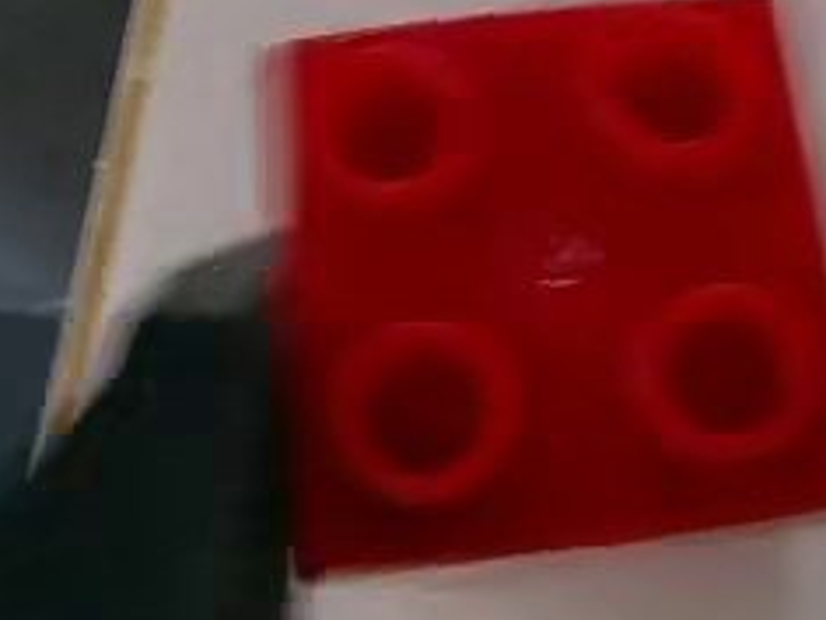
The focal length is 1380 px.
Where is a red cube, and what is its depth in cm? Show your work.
Pixel: (572, 274)
Opposite edges: (522, 12), (587, 547)
Span in the image = √((587 − 522)² + (547 − 12)²) = 539 px
True span ≈ 3.6 cm
Depth = focal length × true span ÷ span in the image = 1380 × 3.6 ÷ 539 = 9.2 cm
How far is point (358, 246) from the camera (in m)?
0.09
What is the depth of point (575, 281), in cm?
8.9
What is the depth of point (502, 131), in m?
0.09
